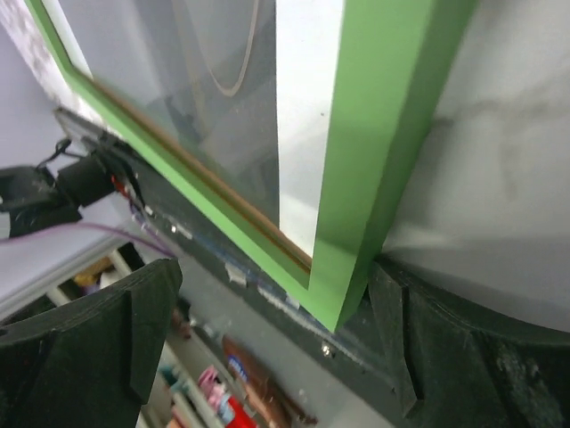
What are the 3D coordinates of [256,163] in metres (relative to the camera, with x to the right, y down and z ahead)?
(-0.016, -0.026, 0.175)

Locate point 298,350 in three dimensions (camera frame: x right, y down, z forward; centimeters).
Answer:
(1.0, 12.2, 31.7)

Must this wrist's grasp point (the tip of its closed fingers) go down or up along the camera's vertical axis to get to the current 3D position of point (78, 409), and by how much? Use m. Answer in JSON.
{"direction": "down", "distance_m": 0.023}

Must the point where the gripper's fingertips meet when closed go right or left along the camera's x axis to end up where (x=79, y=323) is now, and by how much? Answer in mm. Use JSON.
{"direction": "left", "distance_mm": 41}

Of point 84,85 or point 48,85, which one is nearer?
point 84,85

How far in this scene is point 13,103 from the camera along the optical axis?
637mm

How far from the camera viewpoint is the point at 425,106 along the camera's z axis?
87 mm

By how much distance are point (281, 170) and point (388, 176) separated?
0.226ft

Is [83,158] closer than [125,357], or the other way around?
[125,357]

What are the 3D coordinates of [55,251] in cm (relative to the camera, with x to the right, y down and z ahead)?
(-51.2, 7.9, 76.3)

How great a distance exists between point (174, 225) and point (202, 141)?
8.80 inches

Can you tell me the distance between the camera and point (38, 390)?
0.064 meters

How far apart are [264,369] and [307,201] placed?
1.268 ft

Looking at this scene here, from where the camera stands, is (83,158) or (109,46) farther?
(83,158)

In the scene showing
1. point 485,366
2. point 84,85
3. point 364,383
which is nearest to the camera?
point 485,366

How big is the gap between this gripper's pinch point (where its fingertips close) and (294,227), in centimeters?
3.5

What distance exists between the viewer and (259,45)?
12.6cm

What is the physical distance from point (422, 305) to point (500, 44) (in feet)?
0.204

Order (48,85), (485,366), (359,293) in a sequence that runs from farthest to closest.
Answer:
(48,85), (359,293), (485,366)

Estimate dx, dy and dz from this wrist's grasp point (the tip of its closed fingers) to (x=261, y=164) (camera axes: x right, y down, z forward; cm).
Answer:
(-0.7, -4.5, 2.3)

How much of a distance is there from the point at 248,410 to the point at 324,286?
2.618ft

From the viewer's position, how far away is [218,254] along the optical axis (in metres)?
0.336

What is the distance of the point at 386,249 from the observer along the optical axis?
0.459 ft

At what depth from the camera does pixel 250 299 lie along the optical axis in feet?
1.100

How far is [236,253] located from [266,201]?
119 millimetres

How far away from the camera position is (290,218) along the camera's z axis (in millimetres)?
177

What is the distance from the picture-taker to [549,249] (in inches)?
3.53
